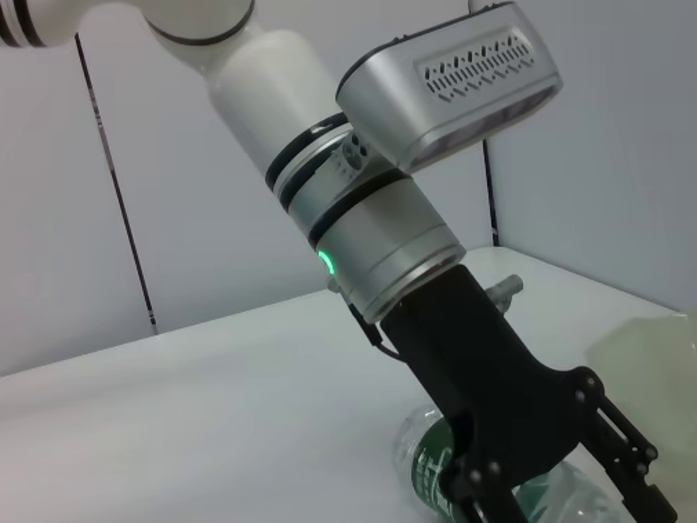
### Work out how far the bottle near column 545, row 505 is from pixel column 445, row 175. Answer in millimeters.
Taking depth into account, the bottle near column 545, row 505 and pixel column 445, row 175 are 617 mm apart.

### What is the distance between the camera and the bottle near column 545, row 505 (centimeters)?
The distance from the camera to the bottle near column 545, row 505 is 38.0 cm.

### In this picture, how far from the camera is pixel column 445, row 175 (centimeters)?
In this image, the depth of pixel column 445, row 175 is roughly 95.9 cm.

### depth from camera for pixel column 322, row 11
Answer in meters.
Relative to the camera, pixel column 322, row 11 sits at a depth of 0.883 m.

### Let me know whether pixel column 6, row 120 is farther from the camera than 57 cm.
Yes.

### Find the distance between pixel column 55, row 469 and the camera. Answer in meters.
Looking through the camera, pixel column 55, row 469 is about 0.625 m away.

